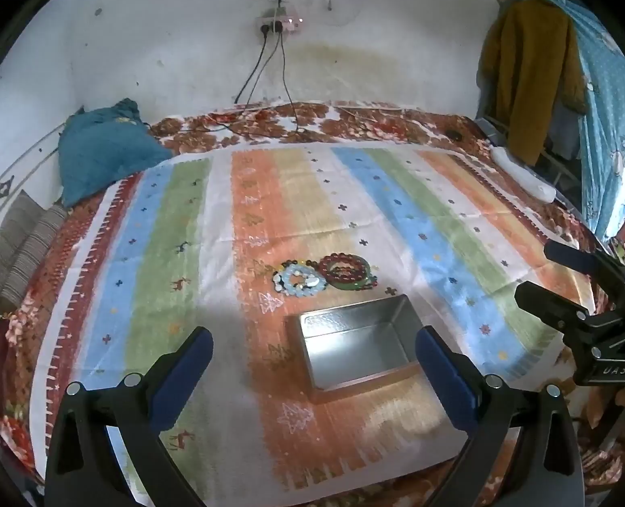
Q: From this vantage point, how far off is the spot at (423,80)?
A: In this image, the depth of the spot at (423,80) is roughly 927 millimeters.
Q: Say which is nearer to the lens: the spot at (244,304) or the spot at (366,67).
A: Weighing the spot at (244,304) against the spot at (366,67) for camera distance, the nearer is the spot at (244,304).
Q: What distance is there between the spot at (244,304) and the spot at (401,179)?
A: The 3D distance between the spot at (244,304) and the spot at (401,179) comes to 541 millimeters.
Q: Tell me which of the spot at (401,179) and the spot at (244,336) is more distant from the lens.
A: When the spot at (401,179) and the spot at (244,336) are compared by camera distance, the farther is the spot at (401,179).
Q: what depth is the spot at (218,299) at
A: The spot at (218,299) is at a depth of 340 millimeters.
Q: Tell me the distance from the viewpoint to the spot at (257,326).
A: The z-distance from the camera to the spot at (257,326) is 314 millimeters.
